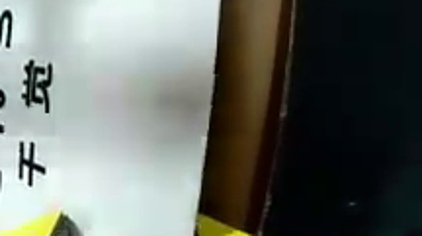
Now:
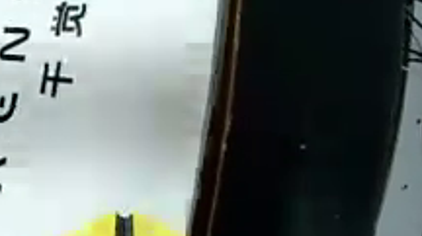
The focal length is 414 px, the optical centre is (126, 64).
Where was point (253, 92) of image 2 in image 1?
[301, 145]
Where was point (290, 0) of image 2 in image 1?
[350, 33]
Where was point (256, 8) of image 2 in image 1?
[310, 43]
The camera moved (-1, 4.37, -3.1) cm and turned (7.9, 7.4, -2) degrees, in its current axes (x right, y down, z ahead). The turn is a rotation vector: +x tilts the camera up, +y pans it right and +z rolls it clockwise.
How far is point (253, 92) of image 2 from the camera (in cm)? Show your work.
Same point in image 1: (301, 145)
Lens distortion: too large to triangulate
Depth by eye ≈ 18.9 cm
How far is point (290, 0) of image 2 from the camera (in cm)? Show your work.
Same point in image 1: (350, 33)
Lens distortion: too large to triangulate
Depth by eye ≈ 19.4 cm
